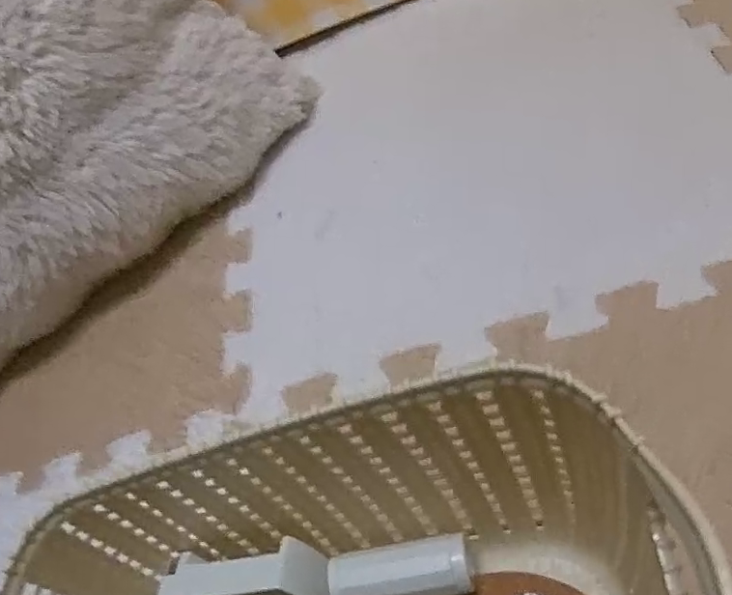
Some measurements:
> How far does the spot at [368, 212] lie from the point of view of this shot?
367 millimetres.
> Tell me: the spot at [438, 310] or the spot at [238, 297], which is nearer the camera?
The spot at [438, 310].
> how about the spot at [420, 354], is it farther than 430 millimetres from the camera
No.
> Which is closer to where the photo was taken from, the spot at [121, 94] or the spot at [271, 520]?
The spot at [271, 520].
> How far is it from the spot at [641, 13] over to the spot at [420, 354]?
257 millimetres.
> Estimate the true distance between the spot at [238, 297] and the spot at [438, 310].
111 millimetres.
